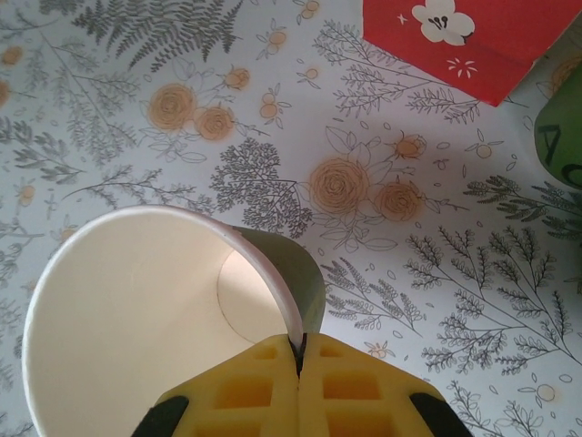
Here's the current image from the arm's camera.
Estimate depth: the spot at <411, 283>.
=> 8.9 inches
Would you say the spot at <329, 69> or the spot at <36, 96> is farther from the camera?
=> The spot at <36, 96>
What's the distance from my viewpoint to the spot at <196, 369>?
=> 6.0 inches
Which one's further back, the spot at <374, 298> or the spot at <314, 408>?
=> The spot at <374, 298>
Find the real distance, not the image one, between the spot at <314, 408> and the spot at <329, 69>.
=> 9.8 inches
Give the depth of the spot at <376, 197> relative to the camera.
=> 9.4 inches
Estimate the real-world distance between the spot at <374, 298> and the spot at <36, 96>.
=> 12.9 inches
